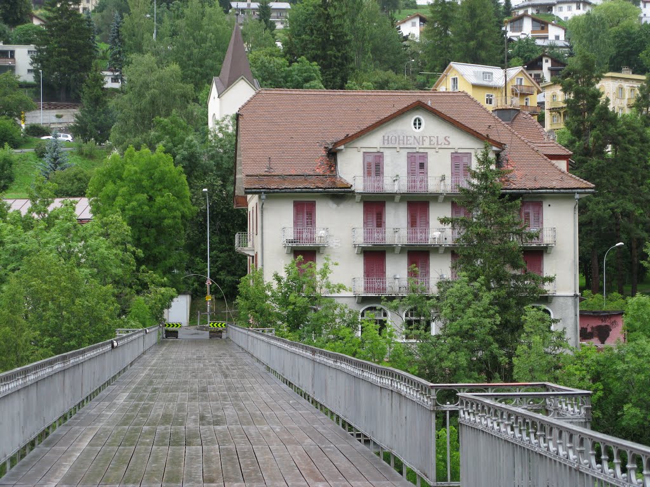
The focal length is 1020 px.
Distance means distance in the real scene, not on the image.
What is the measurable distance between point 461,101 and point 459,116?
6.72ft

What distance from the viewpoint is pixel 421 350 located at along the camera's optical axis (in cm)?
3641

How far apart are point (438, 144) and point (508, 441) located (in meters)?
43.1

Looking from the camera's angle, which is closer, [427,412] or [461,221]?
[427,412]

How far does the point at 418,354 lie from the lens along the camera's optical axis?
119 feet

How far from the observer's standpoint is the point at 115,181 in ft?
239

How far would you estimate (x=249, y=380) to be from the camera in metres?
25.4

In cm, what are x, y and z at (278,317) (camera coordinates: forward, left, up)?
(3688, 166, -267)

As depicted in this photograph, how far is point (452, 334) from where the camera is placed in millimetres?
37562

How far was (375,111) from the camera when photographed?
5447cm

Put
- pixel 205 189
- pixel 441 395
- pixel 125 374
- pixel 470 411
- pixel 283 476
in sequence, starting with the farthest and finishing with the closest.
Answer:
pixel 205 189
pixel 125 374
pixel 441 395
pixel 283 476
pixel 470 411

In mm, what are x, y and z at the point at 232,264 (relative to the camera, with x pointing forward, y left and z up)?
(76688, 6942, -1598)

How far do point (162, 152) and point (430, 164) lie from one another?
29895 millimetres

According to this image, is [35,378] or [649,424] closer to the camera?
[35,378]

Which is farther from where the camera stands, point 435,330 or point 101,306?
point 435,330

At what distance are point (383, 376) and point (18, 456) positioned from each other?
449 cm

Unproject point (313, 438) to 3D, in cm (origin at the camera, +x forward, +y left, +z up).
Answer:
(1394, 15, -267)

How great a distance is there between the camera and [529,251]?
50781 mm

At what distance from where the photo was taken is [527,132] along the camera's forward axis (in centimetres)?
5909

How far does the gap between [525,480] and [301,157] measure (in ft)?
143

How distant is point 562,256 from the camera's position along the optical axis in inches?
2009

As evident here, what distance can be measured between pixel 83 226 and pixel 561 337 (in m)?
25.9

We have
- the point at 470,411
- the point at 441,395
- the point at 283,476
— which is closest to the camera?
the point at 470,411
